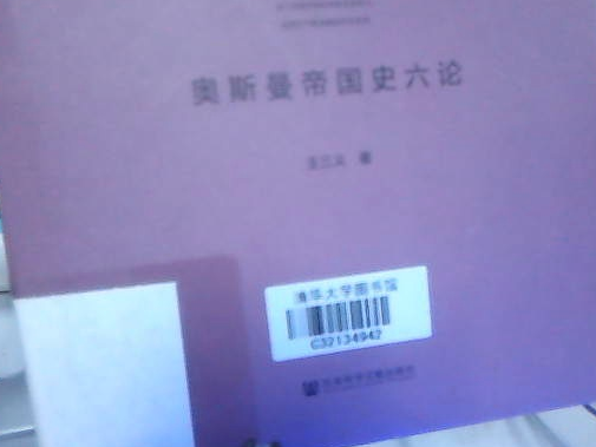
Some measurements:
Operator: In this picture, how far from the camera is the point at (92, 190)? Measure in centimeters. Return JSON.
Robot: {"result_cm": 11.9}
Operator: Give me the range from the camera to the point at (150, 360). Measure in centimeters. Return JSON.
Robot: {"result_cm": 12.1}
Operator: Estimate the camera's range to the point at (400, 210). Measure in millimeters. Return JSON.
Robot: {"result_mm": 125}
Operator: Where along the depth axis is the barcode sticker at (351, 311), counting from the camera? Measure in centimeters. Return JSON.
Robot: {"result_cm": 12.5}
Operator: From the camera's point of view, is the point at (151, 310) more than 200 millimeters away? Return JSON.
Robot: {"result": false}
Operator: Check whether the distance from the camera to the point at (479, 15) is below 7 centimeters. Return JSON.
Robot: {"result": false}
